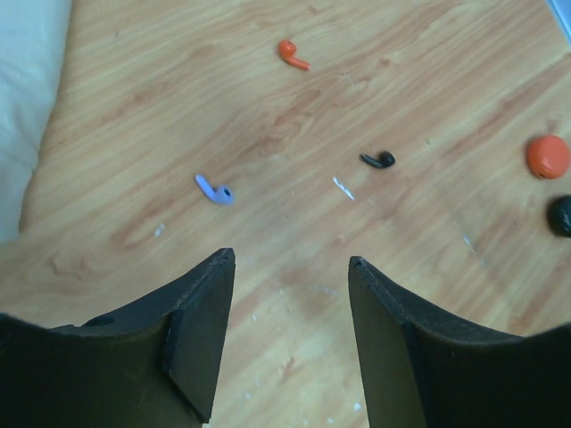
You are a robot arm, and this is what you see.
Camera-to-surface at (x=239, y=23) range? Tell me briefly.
29.2 centimeters.
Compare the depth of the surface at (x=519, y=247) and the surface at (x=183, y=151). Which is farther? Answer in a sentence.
The surface at (x=519, y=247) is more distant.
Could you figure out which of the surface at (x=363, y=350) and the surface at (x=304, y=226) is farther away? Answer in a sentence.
That's the surface at (x=304, y=226).
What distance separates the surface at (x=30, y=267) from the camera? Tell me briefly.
Estimated at 22.8 centimeters.
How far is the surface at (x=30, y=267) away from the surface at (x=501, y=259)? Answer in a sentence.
I get 41.6 centimeters.
